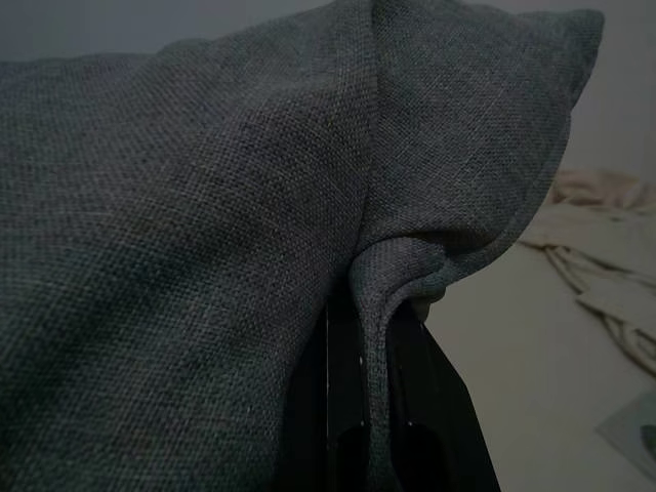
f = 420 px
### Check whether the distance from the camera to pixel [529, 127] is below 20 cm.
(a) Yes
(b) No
(a) Yes

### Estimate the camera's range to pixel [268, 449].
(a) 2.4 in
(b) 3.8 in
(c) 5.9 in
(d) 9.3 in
(a) 2.4 in

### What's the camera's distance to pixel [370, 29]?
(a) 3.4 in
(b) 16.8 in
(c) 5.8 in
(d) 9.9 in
(a) 3.4 in

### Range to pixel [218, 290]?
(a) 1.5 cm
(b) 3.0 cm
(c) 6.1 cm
(c) 6.1 cm

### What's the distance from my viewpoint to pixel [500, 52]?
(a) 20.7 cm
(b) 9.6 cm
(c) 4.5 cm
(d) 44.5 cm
(b) 9.6 cm

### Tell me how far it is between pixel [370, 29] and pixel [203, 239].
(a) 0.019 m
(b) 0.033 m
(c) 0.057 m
(c) 0.057 m

